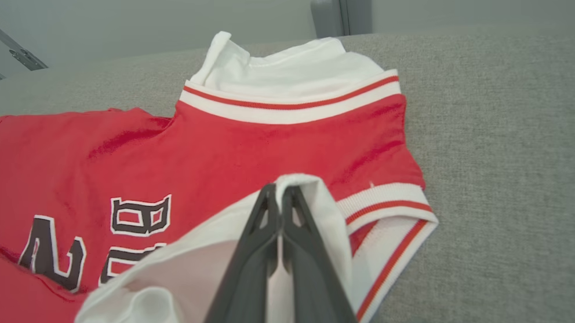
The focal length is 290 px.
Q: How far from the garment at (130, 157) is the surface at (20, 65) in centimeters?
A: Approx. 100.5 centimeters.
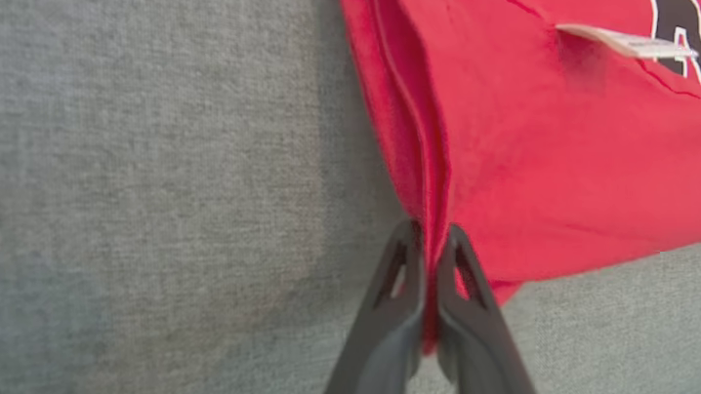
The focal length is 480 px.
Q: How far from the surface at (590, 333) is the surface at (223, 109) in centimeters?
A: Approx. 14.8 centimeters.
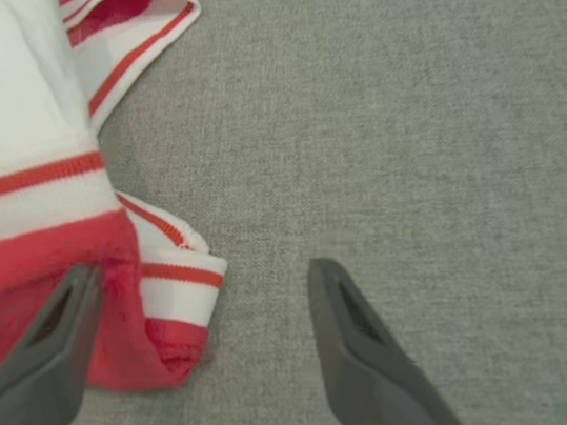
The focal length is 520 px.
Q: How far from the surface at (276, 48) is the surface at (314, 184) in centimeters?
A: Approx. 5.8 centimeters.
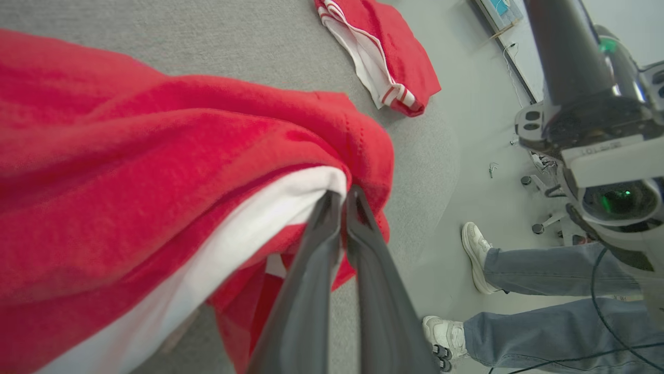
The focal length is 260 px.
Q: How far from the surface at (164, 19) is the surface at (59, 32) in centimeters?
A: Approx. 6.2 centimeters.
